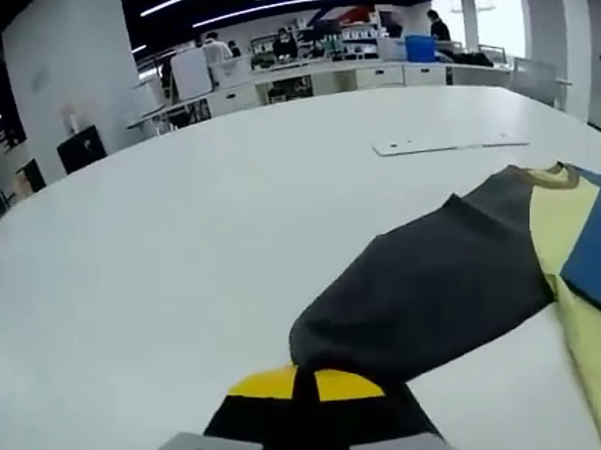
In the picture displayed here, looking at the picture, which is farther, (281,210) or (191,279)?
(281,210)

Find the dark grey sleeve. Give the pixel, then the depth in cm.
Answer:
(432, 287), 17.9 cm

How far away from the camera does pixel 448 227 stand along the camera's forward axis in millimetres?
238

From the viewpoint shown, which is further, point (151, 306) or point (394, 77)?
point (394, 77)

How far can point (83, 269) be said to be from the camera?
11.81 inches

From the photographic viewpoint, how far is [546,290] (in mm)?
154

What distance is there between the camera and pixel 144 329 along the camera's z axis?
0.669 ft

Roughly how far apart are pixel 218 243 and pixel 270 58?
5.736 metres

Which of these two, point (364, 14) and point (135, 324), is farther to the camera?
point (364, 14)

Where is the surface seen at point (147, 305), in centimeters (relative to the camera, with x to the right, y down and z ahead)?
(-13.8, 7.0, 22.8)

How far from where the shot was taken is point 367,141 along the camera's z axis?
455mm

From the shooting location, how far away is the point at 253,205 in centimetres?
34.0

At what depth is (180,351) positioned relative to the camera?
0.182 m

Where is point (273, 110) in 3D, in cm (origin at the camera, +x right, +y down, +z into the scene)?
(-7.8, -33.9, 80.7)

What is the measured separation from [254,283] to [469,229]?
19.5cm

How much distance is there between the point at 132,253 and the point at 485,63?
3.029 m

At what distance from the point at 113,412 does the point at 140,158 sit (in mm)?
726

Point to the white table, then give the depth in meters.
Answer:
(151, 239), 0.324 meters

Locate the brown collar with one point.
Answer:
(552, 174)

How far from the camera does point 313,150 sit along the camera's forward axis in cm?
45.9
